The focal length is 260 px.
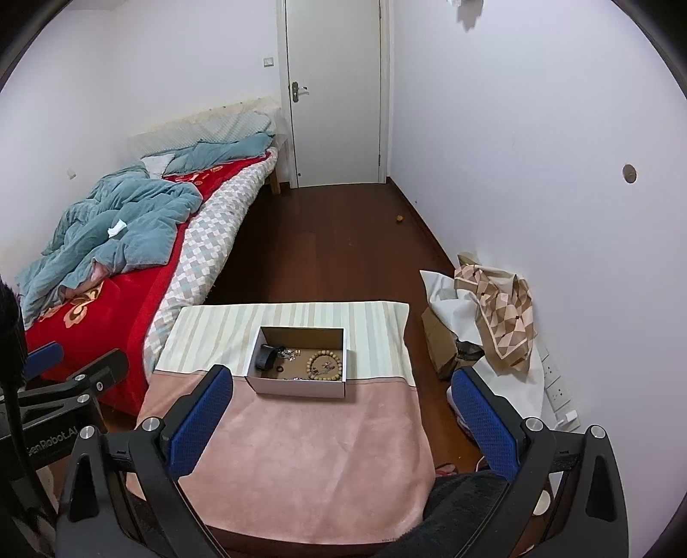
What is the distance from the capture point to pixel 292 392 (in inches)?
18.44

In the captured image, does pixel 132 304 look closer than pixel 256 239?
Yes

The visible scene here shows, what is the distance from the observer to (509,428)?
2.54 inches

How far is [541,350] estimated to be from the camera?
0.684m

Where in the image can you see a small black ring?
(280, 368)

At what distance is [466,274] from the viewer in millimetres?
991

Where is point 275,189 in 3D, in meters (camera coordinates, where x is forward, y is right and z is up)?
(2.279, -0.614, 0.954)

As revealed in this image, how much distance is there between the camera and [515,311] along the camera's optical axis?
2.412ft

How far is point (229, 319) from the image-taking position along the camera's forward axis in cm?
62.7

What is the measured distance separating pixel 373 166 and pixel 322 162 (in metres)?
0.490

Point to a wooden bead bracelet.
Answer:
[325,366]

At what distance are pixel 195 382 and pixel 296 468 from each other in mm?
279

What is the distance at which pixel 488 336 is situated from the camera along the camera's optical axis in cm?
81.3

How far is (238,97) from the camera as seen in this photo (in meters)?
1.689

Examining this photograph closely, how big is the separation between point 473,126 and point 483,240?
52.4cm

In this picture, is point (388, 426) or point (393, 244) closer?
point (388, 426)

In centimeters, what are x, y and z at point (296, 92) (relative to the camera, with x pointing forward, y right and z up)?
(175.5, -37.8, 169.0)

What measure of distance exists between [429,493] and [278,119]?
243.6cm

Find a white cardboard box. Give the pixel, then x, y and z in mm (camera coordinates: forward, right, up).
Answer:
(296, 387), at (452, -81, -174)

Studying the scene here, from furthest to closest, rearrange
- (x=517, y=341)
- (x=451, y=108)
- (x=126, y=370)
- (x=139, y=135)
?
(x=139, y=135)
(x=451, y=108)
(x=517, y=341)
(x=126, y=370)
